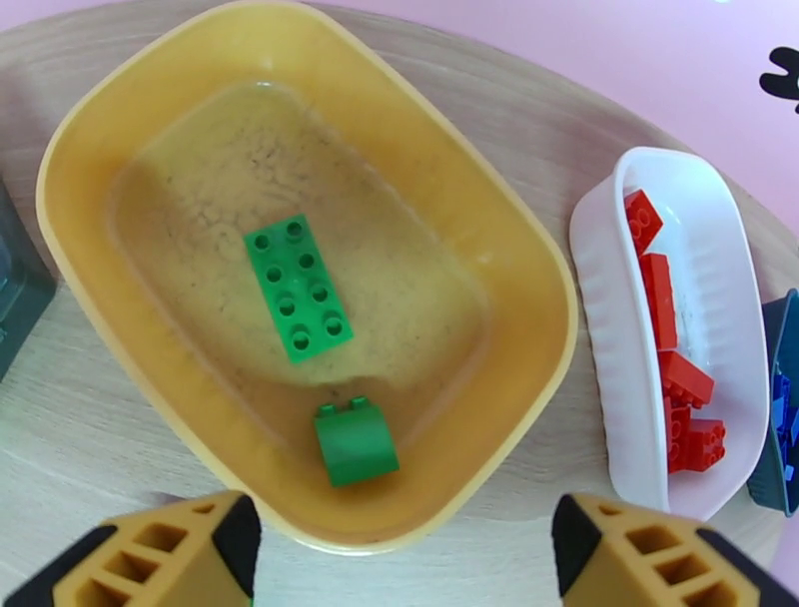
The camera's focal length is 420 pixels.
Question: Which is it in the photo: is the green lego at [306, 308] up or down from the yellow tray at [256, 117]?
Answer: Down.

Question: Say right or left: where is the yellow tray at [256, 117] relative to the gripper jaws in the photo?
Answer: Left.

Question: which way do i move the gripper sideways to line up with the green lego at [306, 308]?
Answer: Left.

